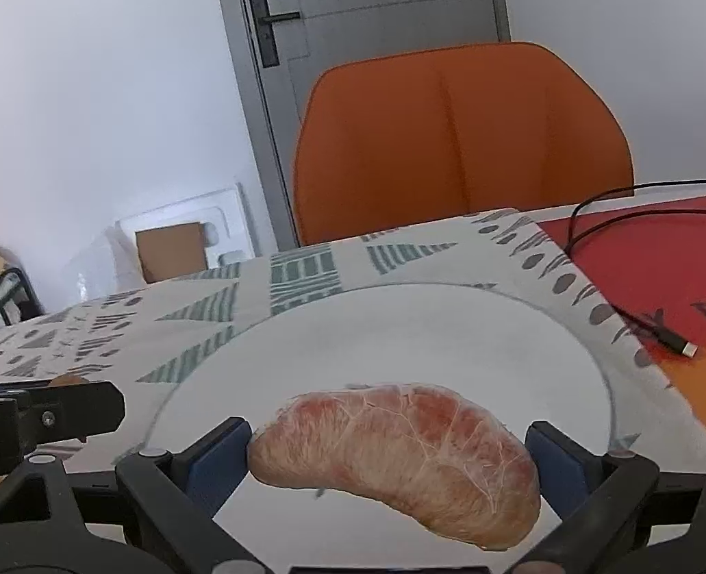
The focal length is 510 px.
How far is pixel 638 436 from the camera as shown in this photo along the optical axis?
194 millimetres

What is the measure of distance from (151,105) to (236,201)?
0.43 meters

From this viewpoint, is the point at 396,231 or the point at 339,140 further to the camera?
the point at 339,140

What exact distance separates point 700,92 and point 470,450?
906 millimetres

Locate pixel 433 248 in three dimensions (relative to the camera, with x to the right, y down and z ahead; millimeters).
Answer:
(66, -32, 422)

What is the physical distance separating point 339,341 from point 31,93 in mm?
1723

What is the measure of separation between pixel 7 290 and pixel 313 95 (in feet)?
4.98

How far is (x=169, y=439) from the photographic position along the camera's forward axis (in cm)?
22.2

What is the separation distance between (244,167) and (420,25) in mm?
723

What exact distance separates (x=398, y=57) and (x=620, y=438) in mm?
653

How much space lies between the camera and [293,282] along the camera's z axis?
418 millimetres

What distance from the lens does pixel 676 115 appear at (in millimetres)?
799

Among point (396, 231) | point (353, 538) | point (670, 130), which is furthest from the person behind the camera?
point (670, 130)

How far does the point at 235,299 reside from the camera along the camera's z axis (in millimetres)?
408

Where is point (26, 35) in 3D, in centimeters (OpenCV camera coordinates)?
(-111.9, -85.3, 131.8)

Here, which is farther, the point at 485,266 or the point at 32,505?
the point at 485,266

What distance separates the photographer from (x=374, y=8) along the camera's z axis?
4.670 ft

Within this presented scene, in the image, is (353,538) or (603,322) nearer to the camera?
(353,538)

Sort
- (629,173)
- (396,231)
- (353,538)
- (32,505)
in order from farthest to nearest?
1. (629,173)
2. (396,231)
3. (353,538)
4. (32,505)

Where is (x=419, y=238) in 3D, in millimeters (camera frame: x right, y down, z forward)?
(58, -43, 447)

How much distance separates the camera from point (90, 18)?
52.66 inches

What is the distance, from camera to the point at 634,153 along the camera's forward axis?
3.253 feet

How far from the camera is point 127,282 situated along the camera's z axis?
5.083 ft
